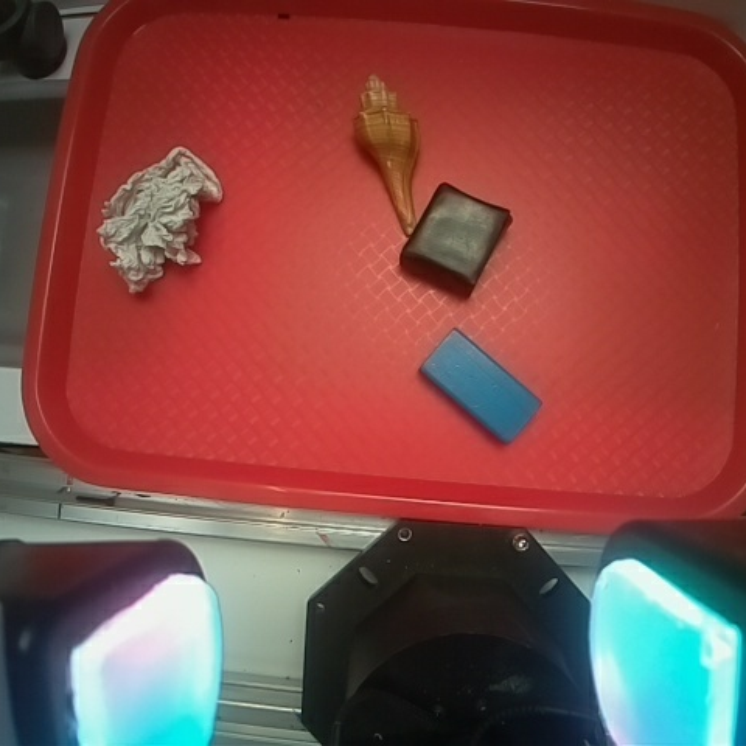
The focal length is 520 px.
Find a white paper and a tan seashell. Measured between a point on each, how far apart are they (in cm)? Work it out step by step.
White paper: pixel (156, 215), depth ≈ 27.9 cm
Tan seashell: pixel (386, 148), depth ≈ 28.4 cm
Gap across the image ≈ 13.3 cm
Depth gap = 28.4 - 27.9 = 0.5 cm
Straight-line distance = sqrt(gap across the image^2 + depth gap^2) = sqrt(13.3^2 + 0.5^2) = 13.3 cm
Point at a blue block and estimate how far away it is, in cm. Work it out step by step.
Position in the image: (481, 384)
Opposite edges: (435, 348), (526, 426)
Size in the image = sqrt((526 - 435)^2 + (426 - 348)^2) = 120 px
Physical size ≈ 6.5 cm
Distance from the camera = focal length * physical size / size in the image = 520 * 6.5 / 120 = 28.2 cm
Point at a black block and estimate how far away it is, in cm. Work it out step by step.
Position in the image: (457, 237)
Opposite edges: (432, 279), (477, 199)
Size in the image = sqrt((477 - 432)^2 + (279 - 199)^2) = 92 px
Physical size ≈ 4.9 cm
Distance from the camera = focal length * physical size / size in the image = 520 * 4.9 / 92 = 27.7 cm
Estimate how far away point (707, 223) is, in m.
0.293
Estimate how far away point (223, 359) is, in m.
0.293
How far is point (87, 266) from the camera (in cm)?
29.9
